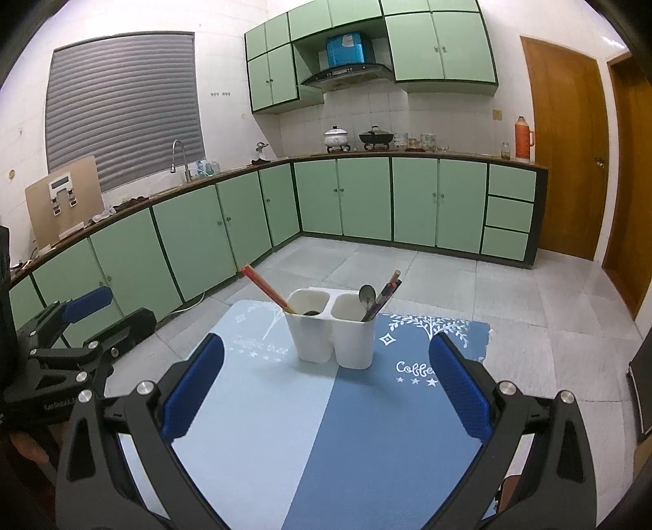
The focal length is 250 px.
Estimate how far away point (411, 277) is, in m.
1.633
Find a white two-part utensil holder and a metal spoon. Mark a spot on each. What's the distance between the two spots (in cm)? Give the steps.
White two-part utensil holder: at (338, 332), depth ≈ 38.4 cm
Metal spoon: at (367, 293), depth ≈ 40.5 cm
Offset in the image plane ≈ 7.7 cm
Depth offset = 40.5 - 38.4 = 2.1 cm
Straight-line distance = sqrt(offset in the image plane^2 + depth offset^2) = sqrt(7.7^2 + 2.1^2) = 8.0 cm
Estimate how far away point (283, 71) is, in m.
1.837
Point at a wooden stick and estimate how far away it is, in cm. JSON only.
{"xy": [247, 269], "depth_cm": 35.4}
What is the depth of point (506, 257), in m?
1.545
